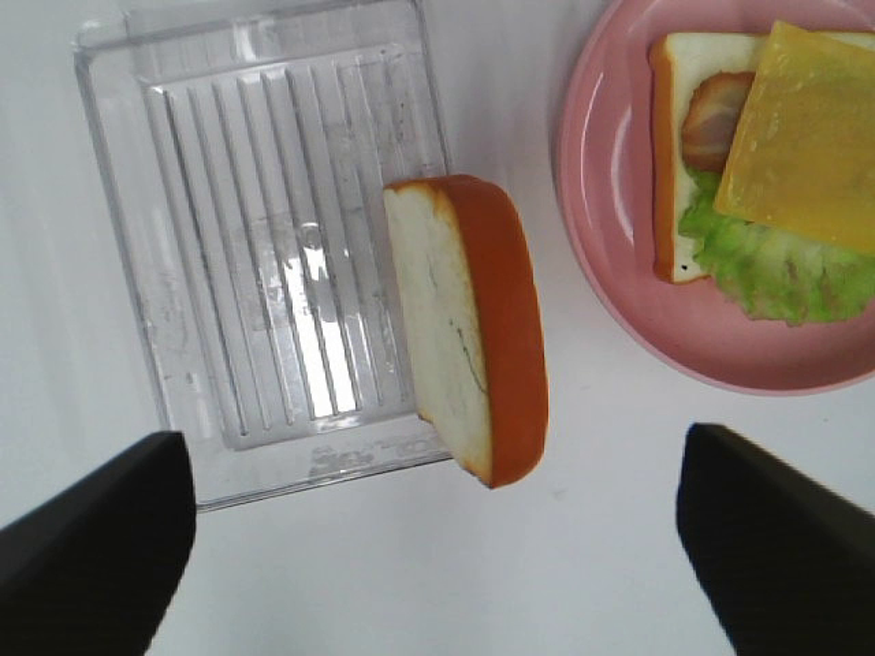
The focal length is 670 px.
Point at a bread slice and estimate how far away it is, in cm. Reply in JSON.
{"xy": [462, 267], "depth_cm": 18.9}
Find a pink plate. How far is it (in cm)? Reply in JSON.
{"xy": [688, 324], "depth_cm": 32.0}
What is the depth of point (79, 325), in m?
0.312
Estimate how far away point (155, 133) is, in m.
0.305
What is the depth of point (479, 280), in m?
0.184
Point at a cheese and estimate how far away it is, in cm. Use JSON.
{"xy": [800, 164], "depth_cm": 28.5}
